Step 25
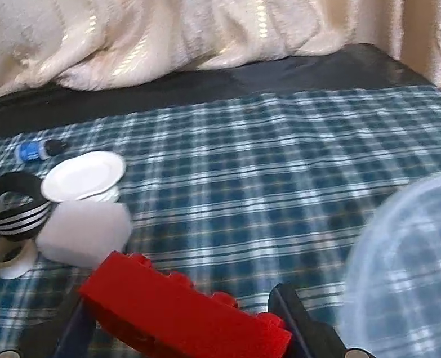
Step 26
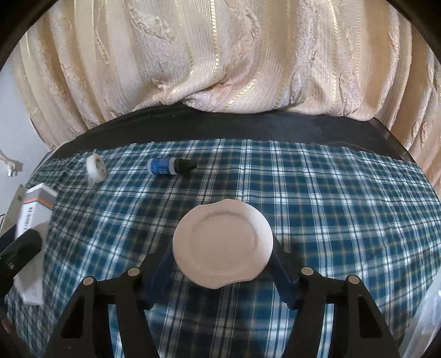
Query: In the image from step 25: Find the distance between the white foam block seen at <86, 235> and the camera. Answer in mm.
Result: 191 millimeters.
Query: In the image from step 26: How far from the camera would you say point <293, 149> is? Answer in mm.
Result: 203 millimeters.
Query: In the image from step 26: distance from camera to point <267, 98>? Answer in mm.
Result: 240 millimeters.
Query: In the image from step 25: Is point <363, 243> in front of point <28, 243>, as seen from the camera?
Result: Yes.
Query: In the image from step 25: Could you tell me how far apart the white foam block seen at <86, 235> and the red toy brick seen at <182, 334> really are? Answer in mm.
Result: 126 millimeters.
